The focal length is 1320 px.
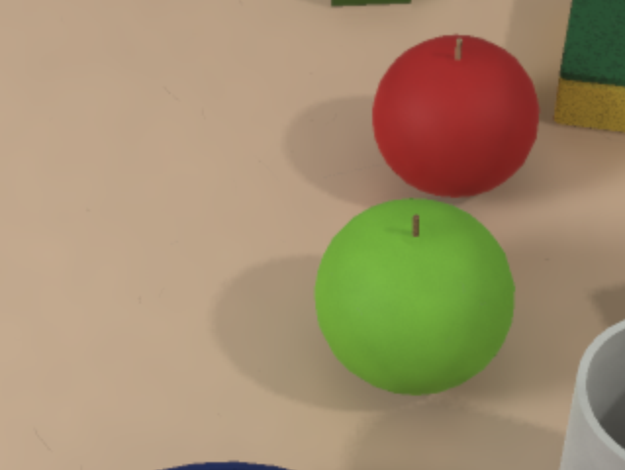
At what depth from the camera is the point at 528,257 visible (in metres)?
0.594

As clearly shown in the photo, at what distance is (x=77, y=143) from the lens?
2.149ft

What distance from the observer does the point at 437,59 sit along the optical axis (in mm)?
582

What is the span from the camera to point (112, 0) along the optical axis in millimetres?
732

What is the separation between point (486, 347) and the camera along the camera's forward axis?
511 mm

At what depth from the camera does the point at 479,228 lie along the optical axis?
0.521 meters

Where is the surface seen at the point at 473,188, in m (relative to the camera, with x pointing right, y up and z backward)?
(0.071, 0.021, -0.592)

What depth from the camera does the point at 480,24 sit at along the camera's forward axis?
2.312 ft

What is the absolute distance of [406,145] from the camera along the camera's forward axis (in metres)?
0.583

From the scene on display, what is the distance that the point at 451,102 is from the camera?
0.571 m

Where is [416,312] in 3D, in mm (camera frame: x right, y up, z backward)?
(39, -29, -495)
